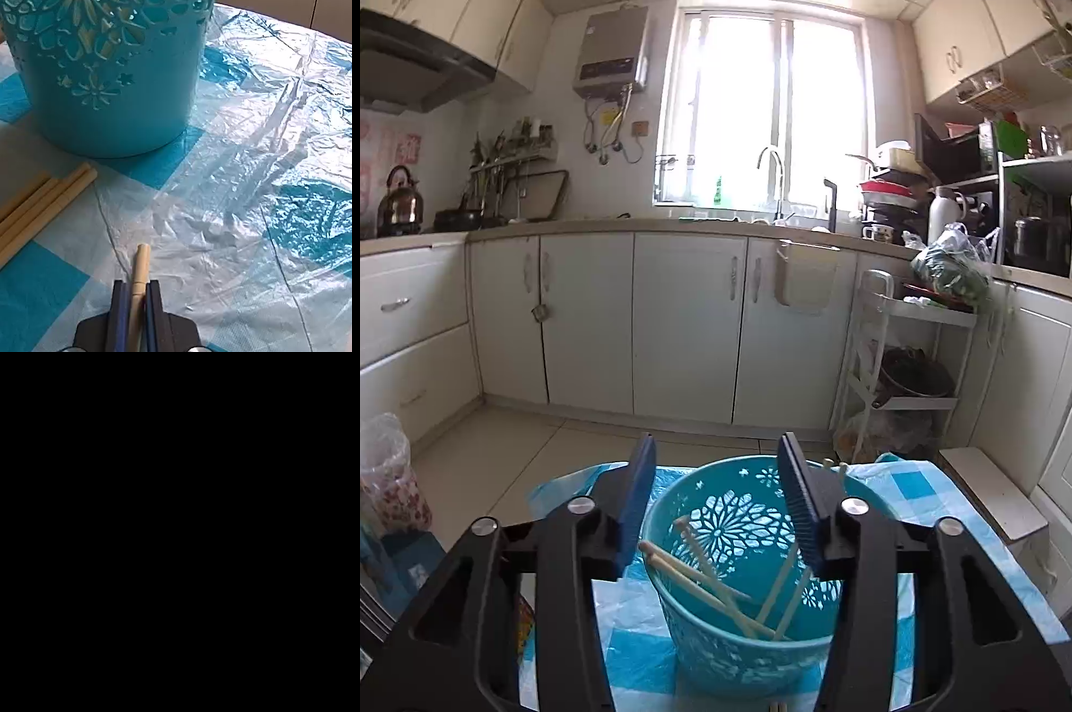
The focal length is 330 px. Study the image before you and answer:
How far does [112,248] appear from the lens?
0.139 metres

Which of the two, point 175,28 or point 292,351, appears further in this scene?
point 175,28

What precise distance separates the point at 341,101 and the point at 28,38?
8.82 inches

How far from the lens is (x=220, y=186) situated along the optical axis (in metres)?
0.168

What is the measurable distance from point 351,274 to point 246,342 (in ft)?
0.206

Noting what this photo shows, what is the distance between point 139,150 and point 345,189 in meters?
0.118

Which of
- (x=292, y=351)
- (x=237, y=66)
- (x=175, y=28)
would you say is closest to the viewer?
(x=292, y=351)

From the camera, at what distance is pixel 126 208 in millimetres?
154

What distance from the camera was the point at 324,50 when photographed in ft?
0.994

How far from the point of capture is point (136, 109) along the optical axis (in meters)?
0.156

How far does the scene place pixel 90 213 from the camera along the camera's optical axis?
15.1 cm

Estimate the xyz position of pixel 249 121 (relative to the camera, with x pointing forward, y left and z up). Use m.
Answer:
(0.207, -0.047, 0.035)

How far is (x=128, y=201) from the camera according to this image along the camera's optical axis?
157mm

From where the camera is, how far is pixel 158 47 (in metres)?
0.134

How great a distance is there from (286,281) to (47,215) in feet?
0.369

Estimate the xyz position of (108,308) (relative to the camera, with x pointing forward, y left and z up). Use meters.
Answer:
(0.119, 0.026, -0.051)

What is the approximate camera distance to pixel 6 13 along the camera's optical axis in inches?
4.69

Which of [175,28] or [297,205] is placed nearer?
[175,28]

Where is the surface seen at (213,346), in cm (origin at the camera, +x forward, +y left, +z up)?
(11.2, -1.5, -6.3)

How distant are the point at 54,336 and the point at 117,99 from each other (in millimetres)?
106

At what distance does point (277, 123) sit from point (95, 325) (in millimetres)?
167

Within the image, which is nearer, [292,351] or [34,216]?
[292,351]

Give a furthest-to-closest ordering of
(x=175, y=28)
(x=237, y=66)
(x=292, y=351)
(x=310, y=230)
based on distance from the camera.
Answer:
1. (x=237, y=66)
2. (x=310, y=230)
3. (x=175, y=28)
4. (x=292, y=351)
